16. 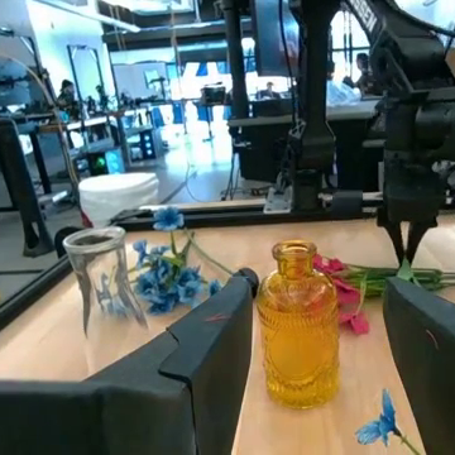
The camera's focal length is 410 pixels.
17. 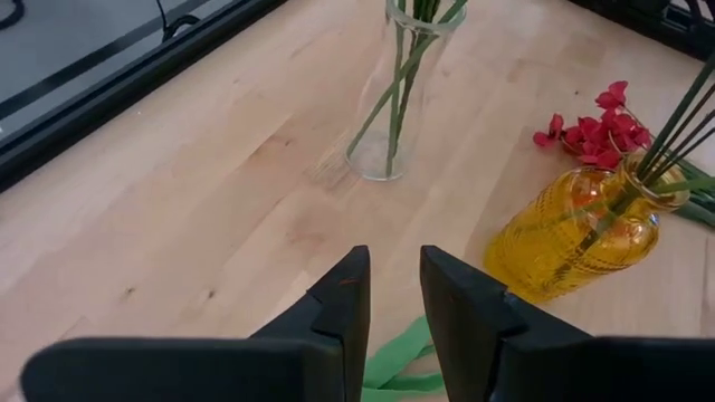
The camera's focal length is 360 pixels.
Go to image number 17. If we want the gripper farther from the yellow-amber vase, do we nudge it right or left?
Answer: left
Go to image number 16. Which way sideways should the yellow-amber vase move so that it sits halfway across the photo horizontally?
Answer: left
